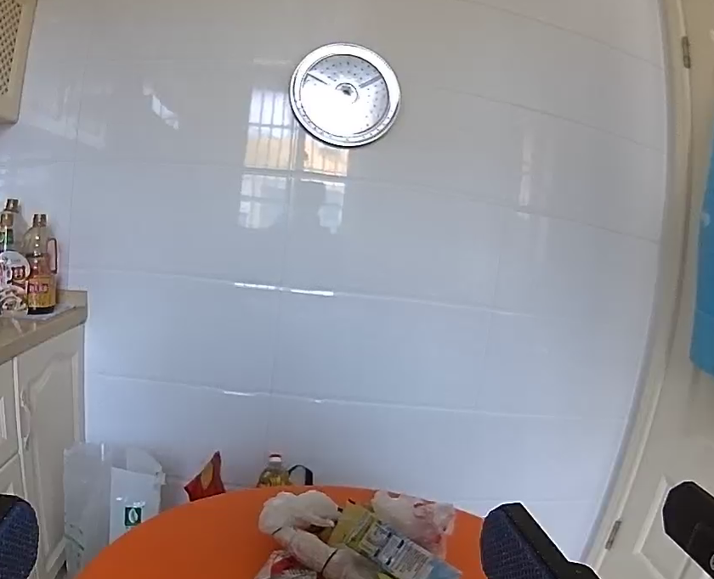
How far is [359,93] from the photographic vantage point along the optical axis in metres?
1.474

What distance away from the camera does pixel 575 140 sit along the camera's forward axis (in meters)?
1.526

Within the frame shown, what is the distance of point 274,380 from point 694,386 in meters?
1.323

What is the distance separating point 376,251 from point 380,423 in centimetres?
52.2

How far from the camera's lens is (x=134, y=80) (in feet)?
4.664

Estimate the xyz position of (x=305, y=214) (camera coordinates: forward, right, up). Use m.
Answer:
(1.514, -0.145, 0.217)

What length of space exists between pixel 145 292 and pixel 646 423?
1.700 m

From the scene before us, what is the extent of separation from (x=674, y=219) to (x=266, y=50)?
139.5 cm

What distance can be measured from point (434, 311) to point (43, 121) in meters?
1.357

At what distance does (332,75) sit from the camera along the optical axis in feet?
4.802

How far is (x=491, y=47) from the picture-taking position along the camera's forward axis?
1.486 meters

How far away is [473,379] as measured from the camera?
1.597 m

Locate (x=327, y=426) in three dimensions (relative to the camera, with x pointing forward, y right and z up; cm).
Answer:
(159.3, -8.4, -42.1)

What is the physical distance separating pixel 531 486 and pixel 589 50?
1.445 m

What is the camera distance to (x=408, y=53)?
1.477 m

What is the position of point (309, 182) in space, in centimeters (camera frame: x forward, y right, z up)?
(150.4, -13.0, 30.7)

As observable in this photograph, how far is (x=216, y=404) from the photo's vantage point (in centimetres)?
156.6

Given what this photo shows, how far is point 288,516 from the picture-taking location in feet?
2.059
